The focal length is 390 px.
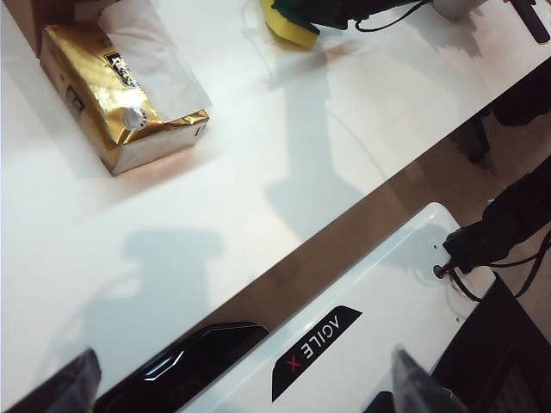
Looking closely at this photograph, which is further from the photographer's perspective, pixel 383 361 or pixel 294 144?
pixel 294 144

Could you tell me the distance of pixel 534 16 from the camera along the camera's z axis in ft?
3.56

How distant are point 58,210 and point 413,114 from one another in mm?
555

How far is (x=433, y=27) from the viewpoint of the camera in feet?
2.68

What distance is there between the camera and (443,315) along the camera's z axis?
0.54m

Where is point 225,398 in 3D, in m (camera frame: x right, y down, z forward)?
(-0.053, 0.177, 0.364)

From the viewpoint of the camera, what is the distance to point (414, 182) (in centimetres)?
181.7

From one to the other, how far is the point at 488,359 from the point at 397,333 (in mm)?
149

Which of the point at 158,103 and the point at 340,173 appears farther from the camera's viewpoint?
the point at 340,173

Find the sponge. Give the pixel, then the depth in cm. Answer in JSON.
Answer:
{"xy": [289, 26], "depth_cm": 55.7}

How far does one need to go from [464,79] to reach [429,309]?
1.681 feet

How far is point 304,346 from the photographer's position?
42.1cm

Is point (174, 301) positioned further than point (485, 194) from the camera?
No

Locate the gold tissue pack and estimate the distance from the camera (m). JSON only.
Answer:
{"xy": [121, 95], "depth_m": 0.356}

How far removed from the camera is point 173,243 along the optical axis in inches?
15.40

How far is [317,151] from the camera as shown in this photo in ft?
1.75

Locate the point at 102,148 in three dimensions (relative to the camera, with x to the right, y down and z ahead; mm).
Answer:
(-169, -56, 368)

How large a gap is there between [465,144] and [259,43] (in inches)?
74.47

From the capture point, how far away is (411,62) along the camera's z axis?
726 mm
